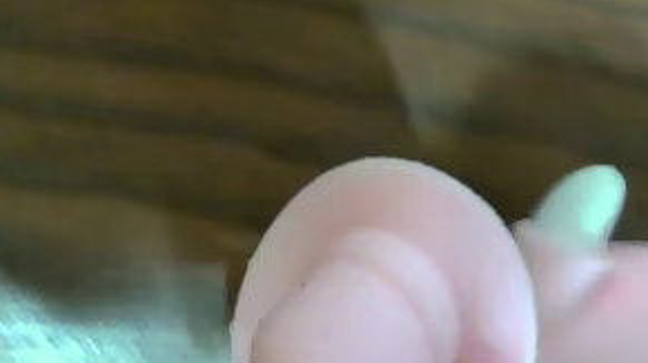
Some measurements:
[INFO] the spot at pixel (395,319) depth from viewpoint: 8 centimetres
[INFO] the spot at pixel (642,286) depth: 11 centimetres
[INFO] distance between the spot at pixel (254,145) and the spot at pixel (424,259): 4 centimetres
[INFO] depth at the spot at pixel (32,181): 11 centimetres
